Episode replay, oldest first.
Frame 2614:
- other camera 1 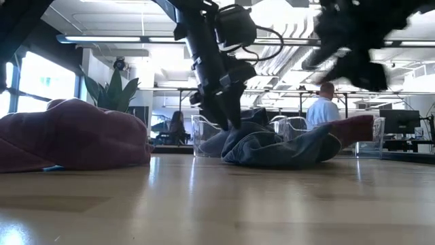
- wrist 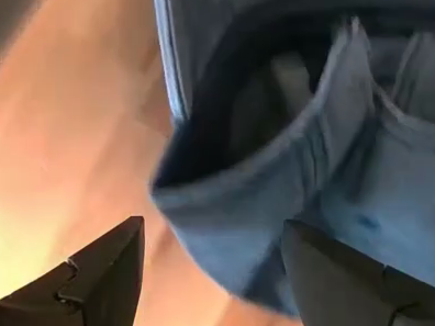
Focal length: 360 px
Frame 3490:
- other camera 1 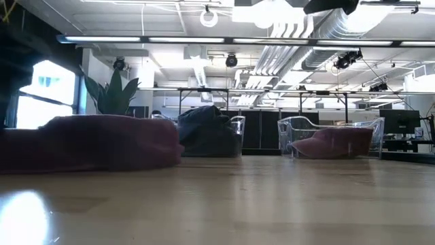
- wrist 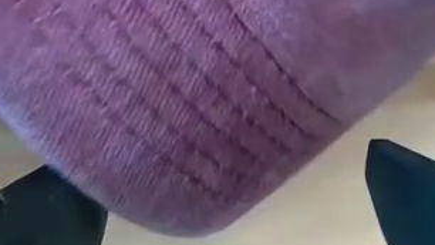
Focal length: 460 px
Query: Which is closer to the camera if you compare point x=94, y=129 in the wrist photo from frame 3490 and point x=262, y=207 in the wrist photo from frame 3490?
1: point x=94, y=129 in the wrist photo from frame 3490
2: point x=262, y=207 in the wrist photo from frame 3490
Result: 1
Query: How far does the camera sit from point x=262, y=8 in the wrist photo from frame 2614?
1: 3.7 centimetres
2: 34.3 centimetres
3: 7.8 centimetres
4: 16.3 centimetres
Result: 4
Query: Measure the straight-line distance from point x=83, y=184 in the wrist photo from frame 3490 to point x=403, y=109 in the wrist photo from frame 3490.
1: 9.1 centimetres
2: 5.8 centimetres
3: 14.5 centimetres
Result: 3
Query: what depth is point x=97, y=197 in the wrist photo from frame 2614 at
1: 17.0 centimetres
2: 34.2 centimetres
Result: 1
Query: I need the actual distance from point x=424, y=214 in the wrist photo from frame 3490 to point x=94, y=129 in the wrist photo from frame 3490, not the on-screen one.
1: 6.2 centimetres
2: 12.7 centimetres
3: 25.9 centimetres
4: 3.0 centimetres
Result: 1
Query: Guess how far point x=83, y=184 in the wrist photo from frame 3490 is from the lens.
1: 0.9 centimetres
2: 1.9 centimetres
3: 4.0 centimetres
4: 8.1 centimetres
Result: 4
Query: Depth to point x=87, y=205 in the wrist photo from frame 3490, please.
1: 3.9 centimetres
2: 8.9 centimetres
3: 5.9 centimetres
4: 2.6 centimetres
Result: 2
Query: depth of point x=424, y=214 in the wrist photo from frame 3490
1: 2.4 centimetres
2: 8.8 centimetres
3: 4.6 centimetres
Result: 2
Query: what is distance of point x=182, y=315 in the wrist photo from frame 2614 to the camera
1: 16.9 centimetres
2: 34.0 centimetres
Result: 1
